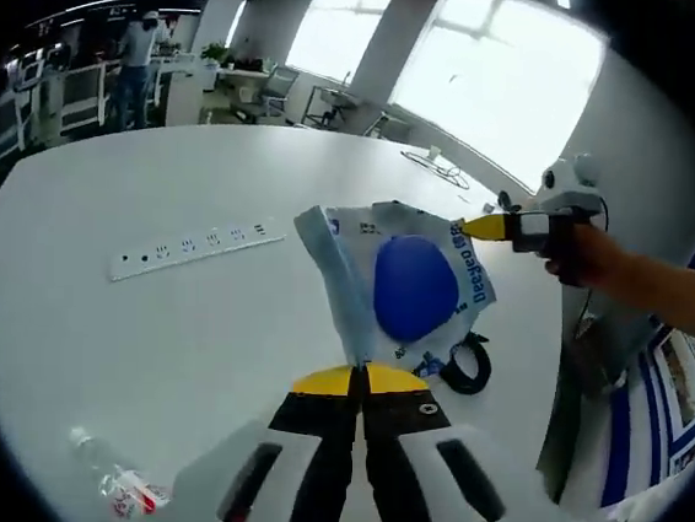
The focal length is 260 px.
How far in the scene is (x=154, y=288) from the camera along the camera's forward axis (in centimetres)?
25.9

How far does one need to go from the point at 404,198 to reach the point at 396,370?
70.9cm

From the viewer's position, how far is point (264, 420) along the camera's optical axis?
0.21 meters

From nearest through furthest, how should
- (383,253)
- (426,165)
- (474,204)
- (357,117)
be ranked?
(383,253), (474,204), (426,165), (357,117)

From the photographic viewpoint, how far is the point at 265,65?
104.79 inches

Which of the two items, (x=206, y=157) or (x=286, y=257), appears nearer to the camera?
(x=286, y=257)

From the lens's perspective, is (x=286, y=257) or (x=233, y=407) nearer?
(x=233, y=407)

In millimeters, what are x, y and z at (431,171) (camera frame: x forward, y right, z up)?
(1197, 421, 450)

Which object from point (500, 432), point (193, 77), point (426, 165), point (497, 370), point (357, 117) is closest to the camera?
point (500, 432)

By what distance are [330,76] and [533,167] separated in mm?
2751

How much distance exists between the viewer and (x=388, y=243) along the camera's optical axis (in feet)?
0.52

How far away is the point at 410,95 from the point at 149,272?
2799mm

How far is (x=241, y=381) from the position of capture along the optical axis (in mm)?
231

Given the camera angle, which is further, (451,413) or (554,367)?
(554,367)

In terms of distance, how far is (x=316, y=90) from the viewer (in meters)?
2.60

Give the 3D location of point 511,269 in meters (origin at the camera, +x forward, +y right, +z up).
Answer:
(0.685, 0.506, -0.031)

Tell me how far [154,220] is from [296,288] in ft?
0.88

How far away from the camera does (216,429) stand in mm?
183

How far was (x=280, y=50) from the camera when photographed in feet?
10.94

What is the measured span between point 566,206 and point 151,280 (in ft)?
1.67

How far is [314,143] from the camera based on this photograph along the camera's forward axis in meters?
0.87

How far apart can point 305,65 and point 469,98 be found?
2.64 metres

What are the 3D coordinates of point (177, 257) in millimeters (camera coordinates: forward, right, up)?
(306, -239, 3)
